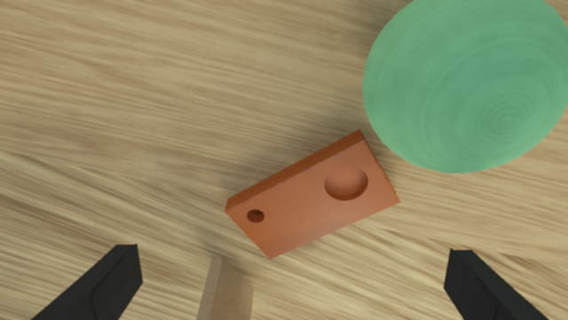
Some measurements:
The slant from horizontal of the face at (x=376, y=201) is 0 degrees.
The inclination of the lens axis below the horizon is 58 degrees.
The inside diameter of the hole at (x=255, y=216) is 0.8 cm.
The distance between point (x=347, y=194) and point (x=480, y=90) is 8.2 cm.
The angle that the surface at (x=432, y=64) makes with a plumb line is 40 degrees.
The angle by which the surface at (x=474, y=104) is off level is 22 degrees.
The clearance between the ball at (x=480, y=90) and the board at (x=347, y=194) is 1.2 cm.
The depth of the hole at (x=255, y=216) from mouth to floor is 0.6 cm.
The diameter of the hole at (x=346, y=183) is 1.9 cm.
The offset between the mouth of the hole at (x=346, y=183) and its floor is 0.4 cm.
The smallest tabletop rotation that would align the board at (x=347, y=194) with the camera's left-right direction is 33 degrees.
